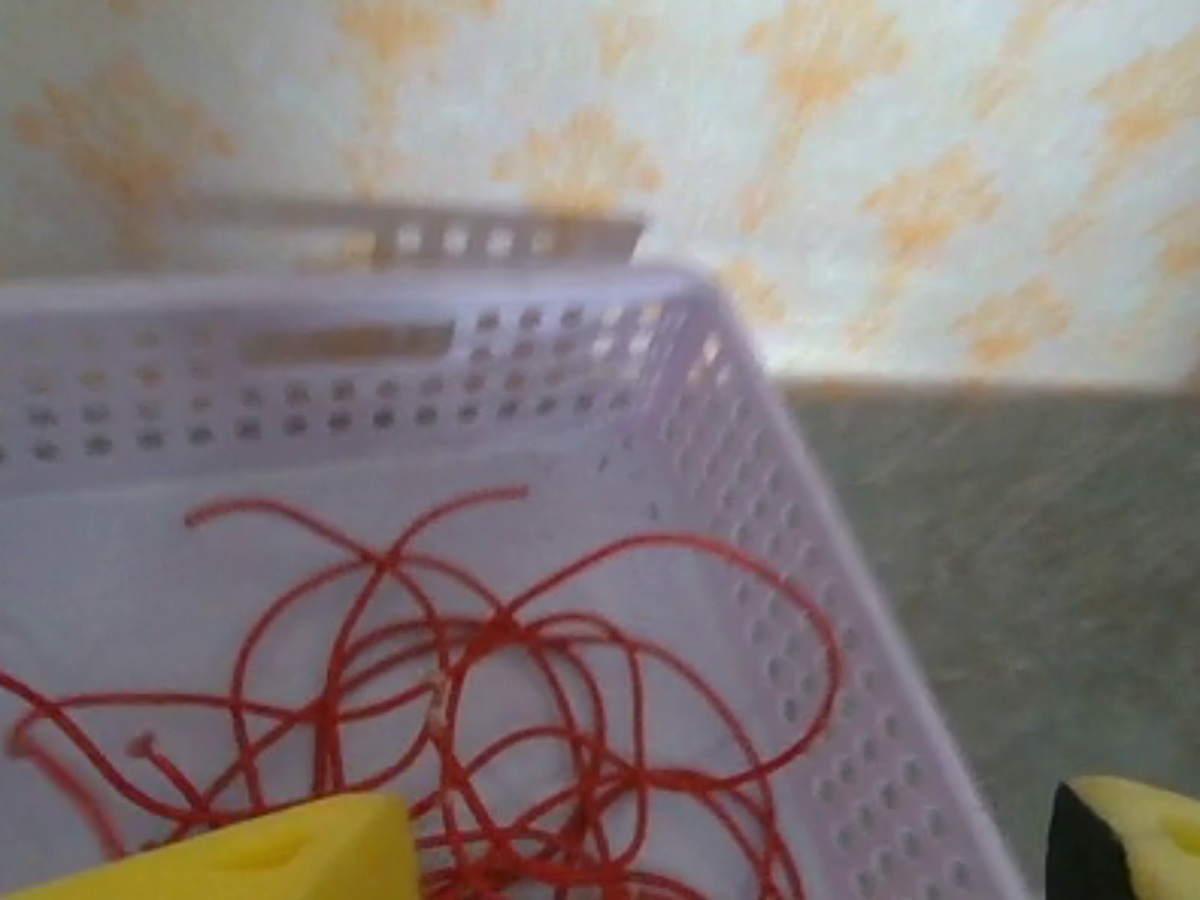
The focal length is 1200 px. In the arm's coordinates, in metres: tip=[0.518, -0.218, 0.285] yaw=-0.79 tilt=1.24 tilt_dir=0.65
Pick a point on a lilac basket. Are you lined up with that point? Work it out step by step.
Lilac basket: at (828, 589)
Spot straight below the gripper: below the image
Error right in the image: about 0.099 m
Error up in the image: about 0.175 m
Image right, in the arm's axes = (cos(yaw), sin(yaw)) = (cos(-0.79), sin(-0.79)) = (0.704, -0.710)
Image up, in the arm's axes = (-sin(yaw), cos(yaw)) = (0.710, 0.704)
Move = error right * image right + error up * image up = 0.099 * (0.704, -0.710) + 0.175 * (0.710, 0.704) = (0.194, 0.053) m
New position = tip + move = (0.518, -0.218) + (0.194, 0.053) = (0.712, -0.165) m
Distance to move = sqrt(0.194^2 + 0.053^2) = 0.201 m
Lined up (within 0.02 m)? 0.201 >= 0.02, so no
